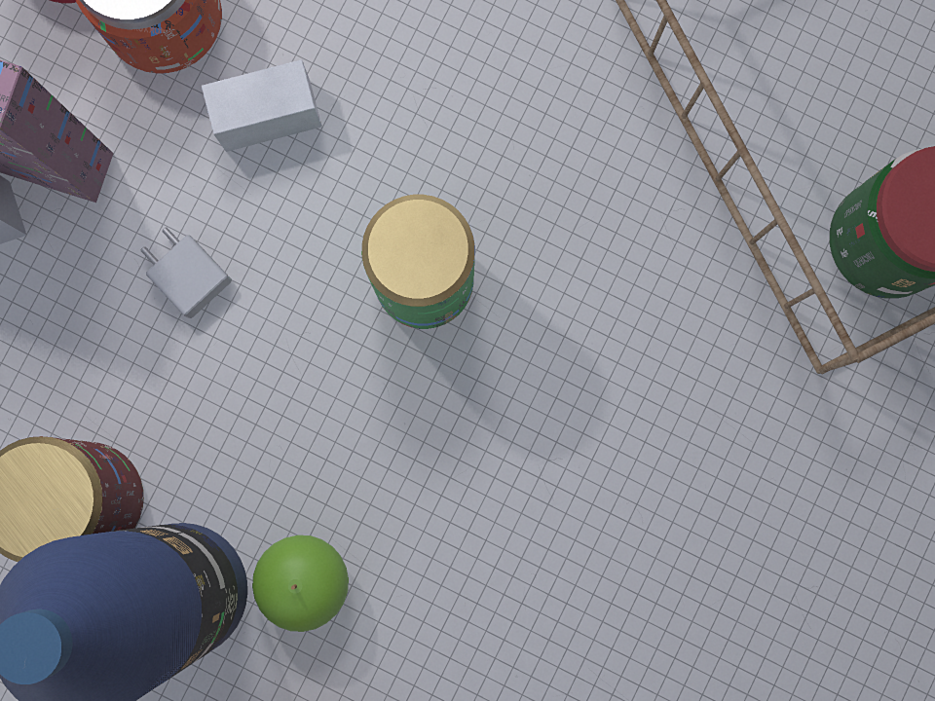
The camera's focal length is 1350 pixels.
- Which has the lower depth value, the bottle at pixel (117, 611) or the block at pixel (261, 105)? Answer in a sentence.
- In the depth comparison of the bottle at pixel (117, 611) and the block at pixel (261, 105), the closer one is the bottle.
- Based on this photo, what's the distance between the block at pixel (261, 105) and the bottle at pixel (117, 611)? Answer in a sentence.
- The distance from the block at pixel (261, 105) to the bottle at pixel (117, 611) is 37.1 centimeters.
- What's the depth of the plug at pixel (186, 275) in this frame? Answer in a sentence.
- The plug at pixel (186, 275) appears at a camera distance of 87.7 centimeters.
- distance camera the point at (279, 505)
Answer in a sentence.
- Relative to the camera, the point at (279, 505) sits at a depth of 88.3 centimeters.
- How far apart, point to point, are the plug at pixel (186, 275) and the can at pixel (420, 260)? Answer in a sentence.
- The direct distance between the plug at pixel (186, 275) and the can at pixel (420, 260) works out to 18.6 centimeters.
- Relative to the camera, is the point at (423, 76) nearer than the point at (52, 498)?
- Nope
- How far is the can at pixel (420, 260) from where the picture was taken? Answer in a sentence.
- Along the camera's viewing axis, the can at pixel (420, 260) is 77.6 centimeters out.
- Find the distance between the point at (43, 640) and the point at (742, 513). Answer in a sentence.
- The point at (742, 513) lies at a distance from the point at (43, 640) of about 47.9 centimeters.
